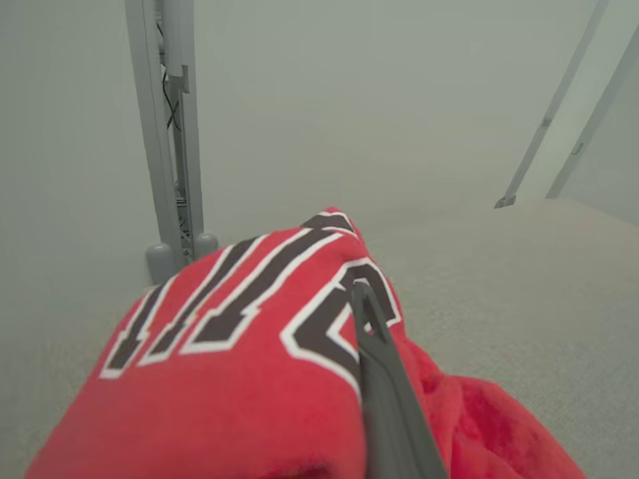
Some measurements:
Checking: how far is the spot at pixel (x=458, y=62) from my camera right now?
61.2 centimetres
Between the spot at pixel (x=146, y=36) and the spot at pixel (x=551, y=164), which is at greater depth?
The spot at pixel (x=551, y=164)
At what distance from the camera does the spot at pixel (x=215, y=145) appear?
49.0 centimetres
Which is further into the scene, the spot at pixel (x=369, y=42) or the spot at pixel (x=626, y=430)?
The spot at pixel (x=369, y=42)
